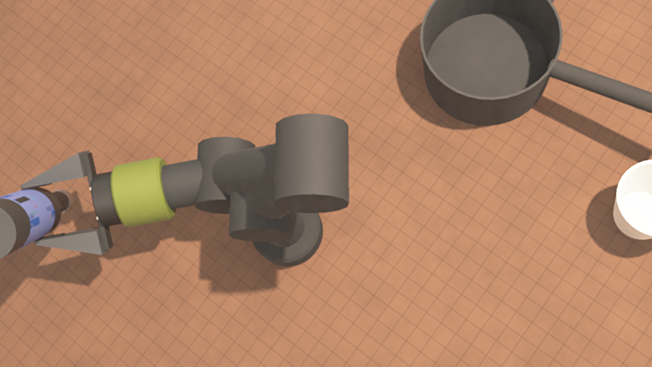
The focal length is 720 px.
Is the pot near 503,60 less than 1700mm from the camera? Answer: Yes.
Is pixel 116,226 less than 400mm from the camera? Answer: No.
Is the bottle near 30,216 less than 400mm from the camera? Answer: No.
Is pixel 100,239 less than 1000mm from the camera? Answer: Yes.
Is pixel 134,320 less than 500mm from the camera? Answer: No.
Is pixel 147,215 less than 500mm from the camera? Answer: No.
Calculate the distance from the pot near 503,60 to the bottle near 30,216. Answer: 621mm.
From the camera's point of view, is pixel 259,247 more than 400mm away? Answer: Yes.
